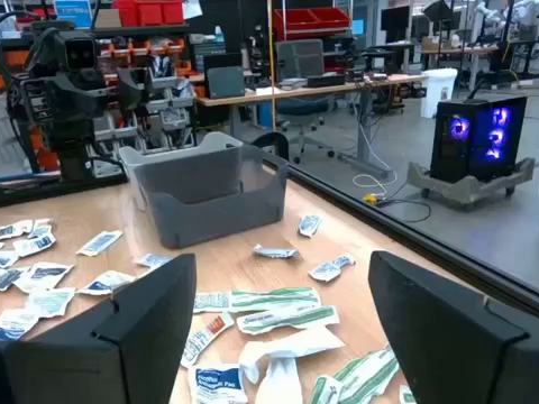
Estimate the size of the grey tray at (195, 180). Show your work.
Physical span ≈ 18.6 cm
Opposite edges: (148, 209), (286, 181)
Apparent span = √((286 − 148)² + (209 − 181)²) = 141 px
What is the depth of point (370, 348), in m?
0.282
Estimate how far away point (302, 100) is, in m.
3.482
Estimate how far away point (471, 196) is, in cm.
197.0
